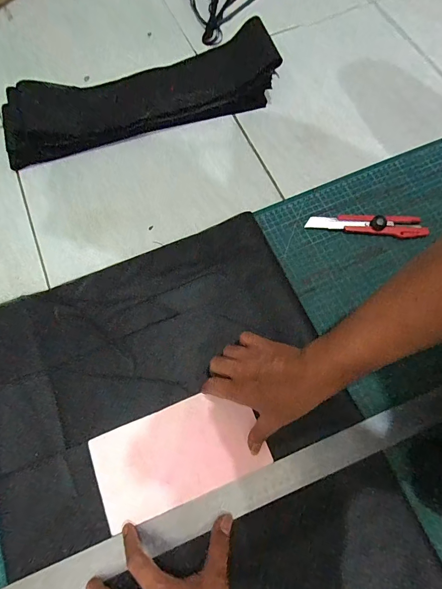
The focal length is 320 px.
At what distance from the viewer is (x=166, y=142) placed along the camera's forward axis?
57.5 centimetres

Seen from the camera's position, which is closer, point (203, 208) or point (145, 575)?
point (145, 575)

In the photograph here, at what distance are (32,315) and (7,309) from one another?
0.128 feet

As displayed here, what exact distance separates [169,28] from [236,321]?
0.626m

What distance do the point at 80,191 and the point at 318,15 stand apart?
24.98 inches

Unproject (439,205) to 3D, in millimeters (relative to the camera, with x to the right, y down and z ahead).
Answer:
(348, -141, 516)

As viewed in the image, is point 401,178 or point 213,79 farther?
point 213,79

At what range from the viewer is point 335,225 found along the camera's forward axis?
0.508m

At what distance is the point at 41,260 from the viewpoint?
1.681 feet

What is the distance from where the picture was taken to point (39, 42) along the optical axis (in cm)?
67.0

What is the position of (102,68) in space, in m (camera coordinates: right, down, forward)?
(-0.234, -0.446, 0.654)

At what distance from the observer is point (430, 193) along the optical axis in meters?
0.524

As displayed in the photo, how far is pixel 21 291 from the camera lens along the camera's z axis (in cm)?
49.3

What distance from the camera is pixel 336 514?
1.245 ft

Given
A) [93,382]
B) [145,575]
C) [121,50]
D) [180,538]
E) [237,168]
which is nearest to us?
[145,575]

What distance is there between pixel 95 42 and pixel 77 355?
639mm

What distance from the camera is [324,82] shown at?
0.609 m

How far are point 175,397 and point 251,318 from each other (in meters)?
0.148

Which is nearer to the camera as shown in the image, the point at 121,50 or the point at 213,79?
the point at 213,79

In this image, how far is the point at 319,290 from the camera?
1.569 feet

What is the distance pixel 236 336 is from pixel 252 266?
115 mm

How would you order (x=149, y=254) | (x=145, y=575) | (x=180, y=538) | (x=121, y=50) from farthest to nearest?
(x=121, y=50) > (x=149, y=254) > (x=180, y=538) > (x=145, y=575)

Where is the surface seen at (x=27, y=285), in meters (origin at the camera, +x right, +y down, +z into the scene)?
(-0.296, -0.013, 0.497)
